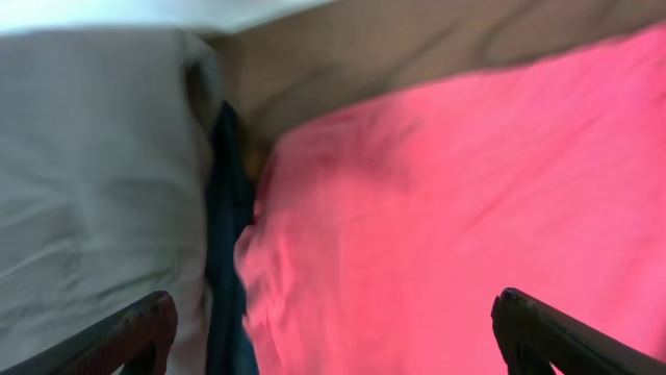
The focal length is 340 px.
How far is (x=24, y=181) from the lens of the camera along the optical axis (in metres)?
0.165

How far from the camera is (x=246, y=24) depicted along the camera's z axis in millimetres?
298

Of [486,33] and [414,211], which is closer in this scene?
[414,211]

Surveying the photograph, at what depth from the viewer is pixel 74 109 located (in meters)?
0.174

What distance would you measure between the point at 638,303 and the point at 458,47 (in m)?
0.233

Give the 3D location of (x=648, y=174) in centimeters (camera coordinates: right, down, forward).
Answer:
(23.7, -1.0, 25.3)

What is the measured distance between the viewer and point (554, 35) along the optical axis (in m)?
0.280

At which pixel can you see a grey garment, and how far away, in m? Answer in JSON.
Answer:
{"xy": [94, 178], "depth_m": 0.172}

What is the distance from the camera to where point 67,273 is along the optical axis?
160 mm

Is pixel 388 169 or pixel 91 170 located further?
pixel 388 169

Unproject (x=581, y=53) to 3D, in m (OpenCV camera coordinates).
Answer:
(0.202, -0.111, 0.275)

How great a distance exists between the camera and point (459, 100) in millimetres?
274

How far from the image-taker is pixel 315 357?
9.49 inches

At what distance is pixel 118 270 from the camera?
0.163 meters

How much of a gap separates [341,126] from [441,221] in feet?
0.354

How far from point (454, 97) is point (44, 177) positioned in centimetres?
27.3

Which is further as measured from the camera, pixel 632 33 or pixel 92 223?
pixel 632 33

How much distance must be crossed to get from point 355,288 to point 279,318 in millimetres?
60
